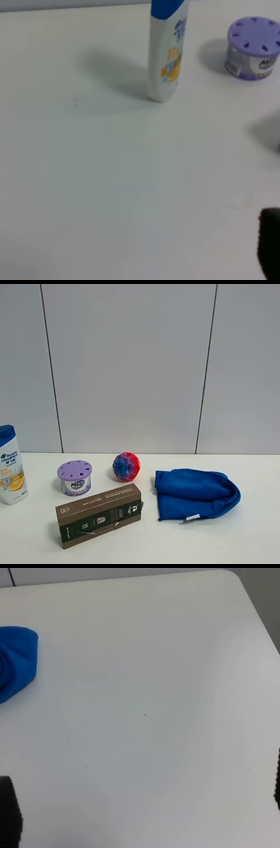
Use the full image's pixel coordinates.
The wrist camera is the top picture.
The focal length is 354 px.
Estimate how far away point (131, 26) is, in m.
0.563
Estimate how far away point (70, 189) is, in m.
0.389
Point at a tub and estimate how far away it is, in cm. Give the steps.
Location: (257, 48)
Opposite edges: (254, 80), (260, 17)
Span in pixels = √((260 − 254)² + (80 − 17)²) = 63 px
True span ≈ 8.2 cm
Depth = focal length × true span ÷ span in pixels = 354 × 8.2 ÷ 63 = 46.1 cm
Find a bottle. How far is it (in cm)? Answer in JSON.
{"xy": [167, 53], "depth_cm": 39.8}
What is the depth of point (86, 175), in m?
0.399
